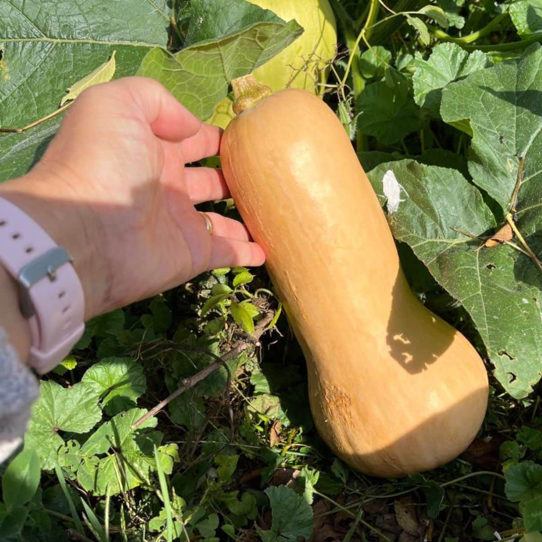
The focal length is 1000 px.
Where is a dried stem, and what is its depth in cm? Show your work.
Location: (207, 369)
Opposite edges: (132, 426), (271, 319)
Size in the image = √((271 − 132)² + (426 − 319)²) = 175 px
Real size ≈ 11.1 cm
Depth = focal length × real size / size in the image = 1000 × 11.1 / 175 = 63.4 cm
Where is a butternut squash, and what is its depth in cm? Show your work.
Location: (348, 290)
Opposite edges: (245, 78), (434, 466)
Size in the image = √((434 − 245)² + (466 − 78)²) = 432 px
Real size ≈ 26.2 cm
Depth = focal length × real size / size in the image = 1000 × 26.2 / 432 = 60.6 cm
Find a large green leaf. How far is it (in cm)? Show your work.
Location: (217, 63)
Opposite edges: (141, 75), (301, 29)
Size in the image = √((301 − 141)² + (75 − 29)²) = 166 px
Real size ≈ 10.3 cm
Depth = focal length × real size / size in the image = 1000 × 10.3 / 166 = 62.0 cm
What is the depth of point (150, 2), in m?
0.67
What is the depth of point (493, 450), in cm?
64.2
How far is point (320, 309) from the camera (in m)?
0.61
